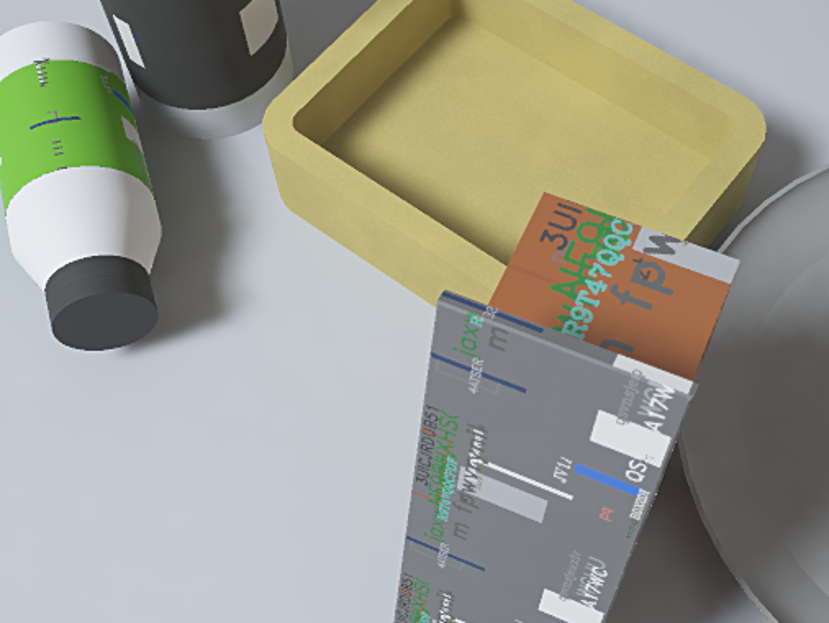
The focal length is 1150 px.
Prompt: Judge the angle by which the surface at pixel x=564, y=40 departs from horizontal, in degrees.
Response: 90°

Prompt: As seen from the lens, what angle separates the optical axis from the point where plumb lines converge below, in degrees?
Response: 30°

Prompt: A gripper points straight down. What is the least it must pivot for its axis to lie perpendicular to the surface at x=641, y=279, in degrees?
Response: 0°

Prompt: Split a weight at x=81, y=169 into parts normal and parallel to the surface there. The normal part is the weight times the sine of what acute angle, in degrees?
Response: 74°

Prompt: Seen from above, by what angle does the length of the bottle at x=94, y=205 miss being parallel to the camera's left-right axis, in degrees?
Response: 73°

